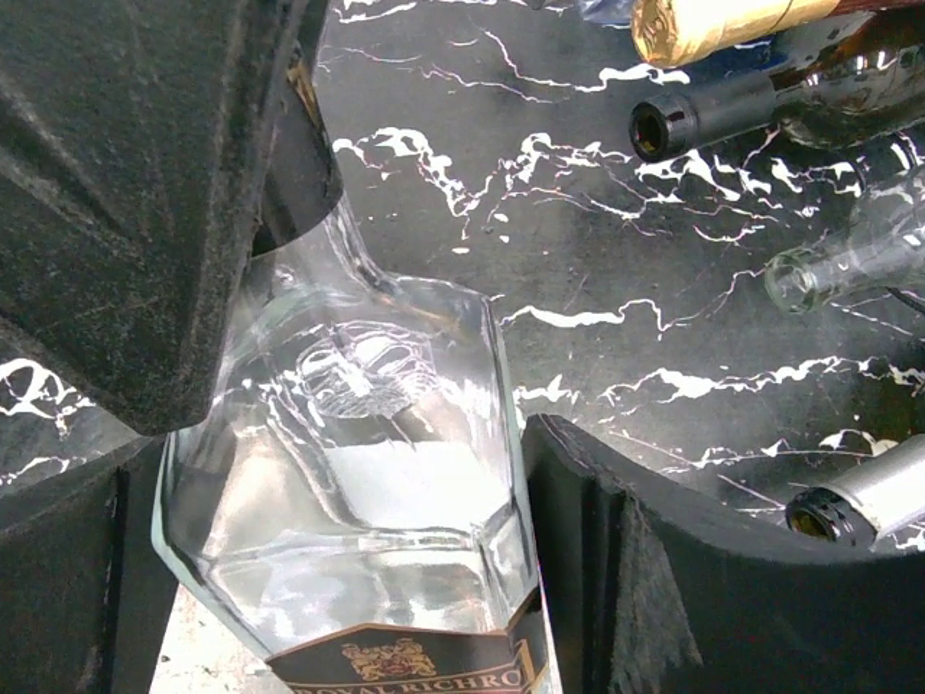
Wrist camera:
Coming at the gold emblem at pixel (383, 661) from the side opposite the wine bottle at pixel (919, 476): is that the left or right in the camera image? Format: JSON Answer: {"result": "left"}
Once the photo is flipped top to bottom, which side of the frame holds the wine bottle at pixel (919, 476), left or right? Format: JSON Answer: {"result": "right"}
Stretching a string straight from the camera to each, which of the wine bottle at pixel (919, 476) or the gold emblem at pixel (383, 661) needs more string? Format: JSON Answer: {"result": "the wine bottle"}
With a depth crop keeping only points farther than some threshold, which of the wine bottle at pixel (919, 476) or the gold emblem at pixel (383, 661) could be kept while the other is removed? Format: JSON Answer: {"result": "the wine bottle"}
